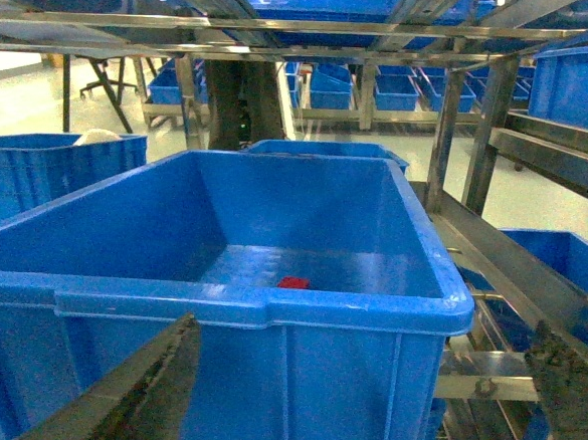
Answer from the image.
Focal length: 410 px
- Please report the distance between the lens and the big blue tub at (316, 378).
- about 255 mm
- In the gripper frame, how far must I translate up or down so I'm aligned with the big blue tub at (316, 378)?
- down: 133 mm
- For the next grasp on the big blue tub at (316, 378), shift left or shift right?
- left
